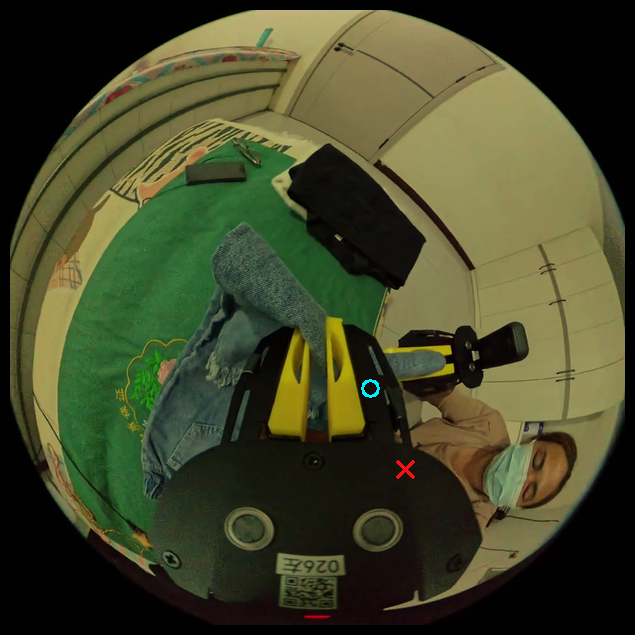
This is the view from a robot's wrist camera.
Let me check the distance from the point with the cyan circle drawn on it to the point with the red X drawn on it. 3.8 cm
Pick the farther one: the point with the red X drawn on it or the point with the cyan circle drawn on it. the point with the cyan circle drawn on it
